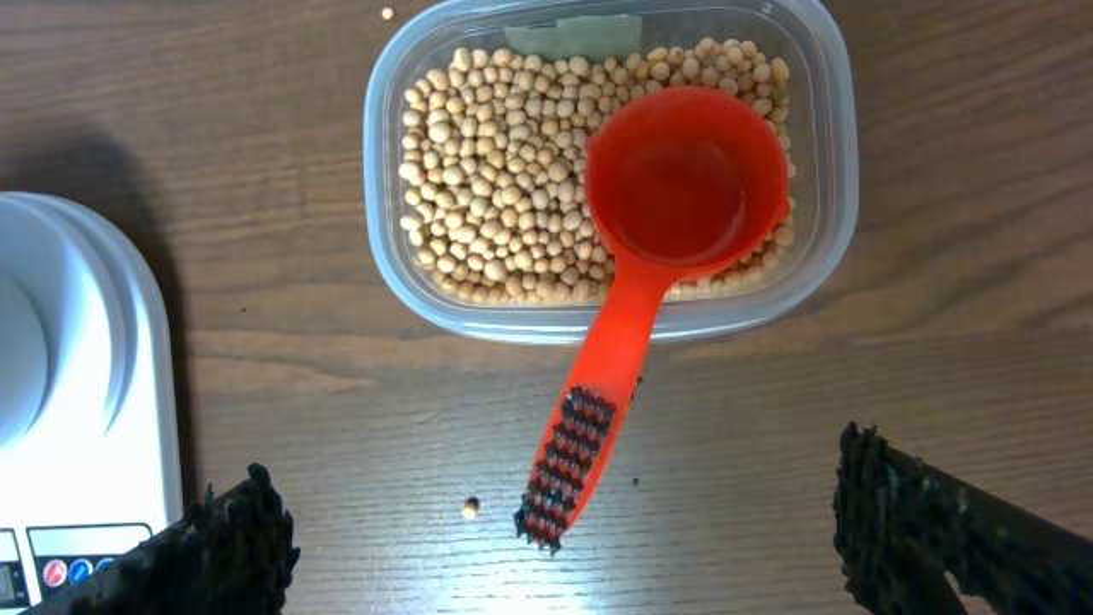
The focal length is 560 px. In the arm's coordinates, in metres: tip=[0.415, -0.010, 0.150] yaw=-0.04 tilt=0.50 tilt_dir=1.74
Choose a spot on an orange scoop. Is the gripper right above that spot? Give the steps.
Orange scoop: pixel (685, 173)
Where the gripper would land: (570, 432)
Offset right in the picture ~ 0.038 m
Offset up in the picture ~ 0.087 m
Picture right, in the arm's axes = (cos(yaw), sin(yaw)) = (cos(-0.04), sin(-0.04)) = (0.999, -0.040)
Picture up, in the arm's axes = (-sin(yaw), cos(yaw)) = (0.040, 0.999)
Move = offset right * picture right + offset up * picture up = 0.038 * (0.999, -0.040) + 0.087 * (0.040, 0.999) = (0.041, 0.085) m
New position = tip + move = (0.415, -0.010) + (0.041, 0.085) = (0.456, 0.075) m
Length of the move = sqrt(0.041**2 + 0.085**2) = 0.094 m
Lined up (within 0.02 m)? 0.094 >= 0.02, so no
